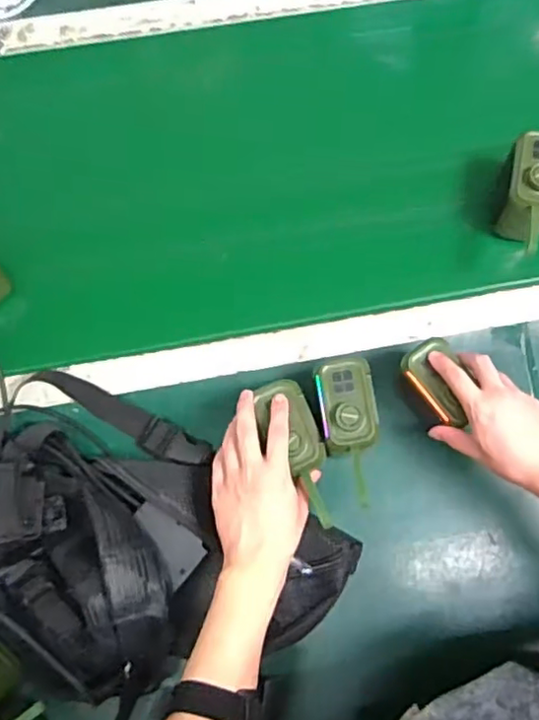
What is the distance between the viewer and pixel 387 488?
63.1 centimetres

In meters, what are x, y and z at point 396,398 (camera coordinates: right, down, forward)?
(0.142, 0.044, 0.642)

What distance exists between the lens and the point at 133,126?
2.806 ft

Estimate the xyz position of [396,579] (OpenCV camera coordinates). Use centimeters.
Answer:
(13.6, 22.7, 60.9)

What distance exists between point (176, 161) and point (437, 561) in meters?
0.635

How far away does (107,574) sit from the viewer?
553 millimetres

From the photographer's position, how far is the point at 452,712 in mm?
396

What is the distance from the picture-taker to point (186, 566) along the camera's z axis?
587mm

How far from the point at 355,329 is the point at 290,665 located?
352 mm

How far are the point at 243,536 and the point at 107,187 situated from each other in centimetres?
55.9

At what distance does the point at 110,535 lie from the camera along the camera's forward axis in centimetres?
56.7

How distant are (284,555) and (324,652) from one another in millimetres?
164

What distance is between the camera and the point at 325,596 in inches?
23.29

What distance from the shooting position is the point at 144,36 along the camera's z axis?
0.799m

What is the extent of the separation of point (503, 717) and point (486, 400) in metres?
0.238

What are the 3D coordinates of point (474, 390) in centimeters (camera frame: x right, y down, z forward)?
(18.3, 2.8, 51.2)

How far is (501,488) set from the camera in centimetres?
60.8
